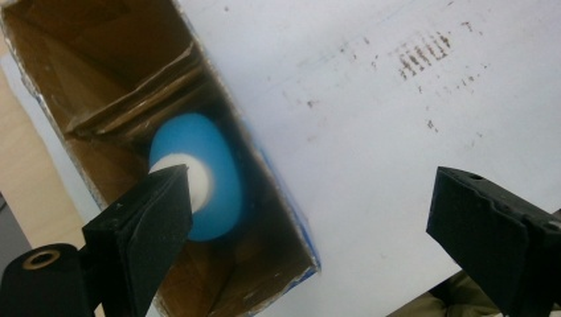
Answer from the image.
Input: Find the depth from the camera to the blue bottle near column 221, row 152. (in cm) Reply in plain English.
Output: As far as I can tell, the blue bottle near column 221, row 152 is 17.6 cm from the camera.
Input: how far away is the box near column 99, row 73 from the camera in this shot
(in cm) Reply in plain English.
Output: Looking through the camera, the box near column 99, row 73 is about 26.9 cm away.
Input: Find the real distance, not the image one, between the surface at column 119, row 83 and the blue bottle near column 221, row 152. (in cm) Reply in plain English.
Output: Between the surface at column 119, row 83 and the blue bottle near column 221, row 152, the distance is 19.6 cm.
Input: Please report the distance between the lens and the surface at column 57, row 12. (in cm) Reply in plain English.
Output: From where the picture was taken, the surface at column 57, row 12 is about 20.9 cm away.
